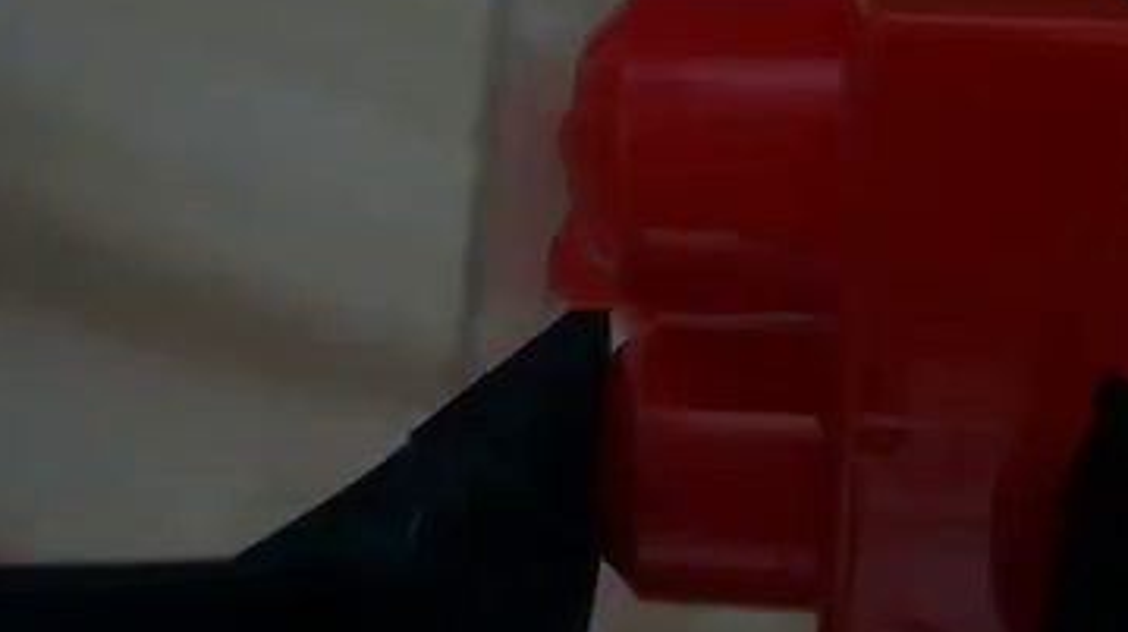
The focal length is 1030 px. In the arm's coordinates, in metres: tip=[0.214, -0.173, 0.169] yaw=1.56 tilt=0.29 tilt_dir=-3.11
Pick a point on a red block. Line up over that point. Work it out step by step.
Red block: at (893, 271)
Going straight down, the gripper lands at: (796, 351)
Gap right in the picture ≈ 0.006 m
Gap up in the picture ≈ 0.013 m
Picture right, in the arm's axes = (cos(yaw), sin(yaw)) = (cos(1.56), sin(1.56)) = (0.011, 1.000)
Picture up, in the arm's axes = (-sin(yaw), cos(yaw)) = (-1.000, 0.011)
Move = gap right × picture right + gap up × picture up = 0.006 × (0.011, 1.000) + 0.013 × (-1.000, 0.011) = (-0.013, 0.006) m
Target = tip + move = (0.214, -0.173) + (-0.013, 0.006) = (0.201, -0.167) m
Distance to move = √((-0.013)² + 0.006²) = 0.014 m
Lined up before moving (within 0.02 m)? 0.014 < 0.02, so yes
